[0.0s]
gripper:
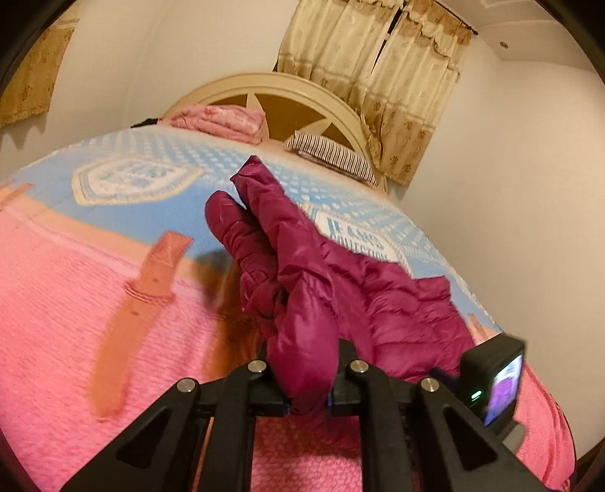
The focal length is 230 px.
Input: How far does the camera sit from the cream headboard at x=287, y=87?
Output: Looks like 1.36m.
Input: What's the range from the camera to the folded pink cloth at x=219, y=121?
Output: Around 1.10m.
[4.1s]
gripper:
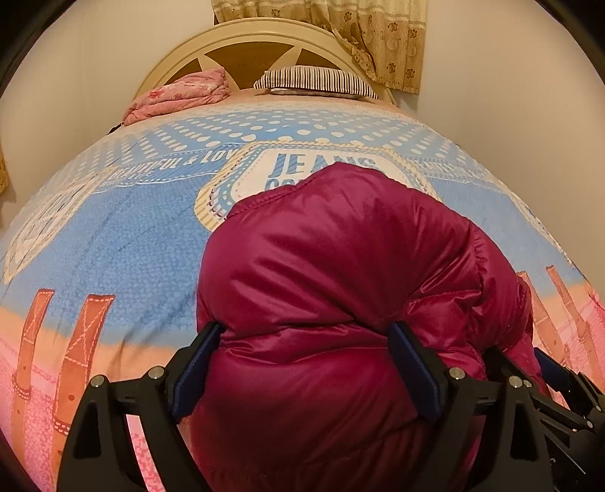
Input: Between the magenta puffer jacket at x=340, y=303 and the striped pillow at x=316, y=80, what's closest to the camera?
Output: Should be the magenta puffer jacket.
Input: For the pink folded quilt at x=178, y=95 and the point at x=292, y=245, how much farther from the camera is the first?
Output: The pink folded quilt at x=178, y=95 sits 0.71m further back.
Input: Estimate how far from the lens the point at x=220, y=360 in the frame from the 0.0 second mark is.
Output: The point at x=220, y=360 in the frame from the 0.0 second mark sits about 0.20m away.
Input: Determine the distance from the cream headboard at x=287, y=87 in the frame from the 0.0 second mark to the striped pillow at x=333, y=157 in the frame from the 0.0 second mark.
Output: Best guess: 0.67m.
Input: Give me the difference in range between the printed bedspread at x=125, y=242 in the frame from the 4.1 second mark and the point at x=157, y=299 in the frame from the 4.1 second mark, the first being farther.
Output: That's about 0.04m.
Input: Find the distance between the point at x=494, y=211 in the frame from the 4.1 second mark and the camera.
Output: 0.29m, roughly.
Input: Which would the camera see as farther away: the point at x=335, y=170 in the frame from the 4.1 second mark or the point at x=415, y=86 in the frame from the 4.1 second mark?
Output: The point at x=415, y=86 in the frame from the 4.1 second mark sits farther back.
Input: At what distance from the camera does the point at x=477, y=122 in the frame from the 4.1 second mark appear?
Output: 1.10m or so.
